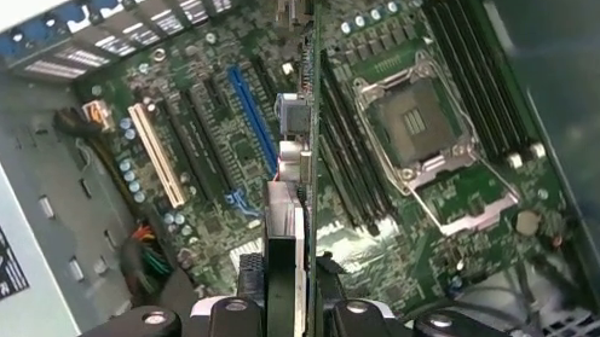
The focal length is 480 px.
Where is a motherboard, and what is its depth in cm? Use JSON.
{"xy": [442, 192], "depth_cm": 38.7}
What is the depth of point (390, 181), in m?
0.386
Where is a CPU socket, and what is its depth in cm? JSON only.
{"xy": [409, 111], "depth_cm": 38.4}
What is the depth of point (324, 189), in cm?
38.5
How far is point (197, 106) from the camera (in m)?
0.381
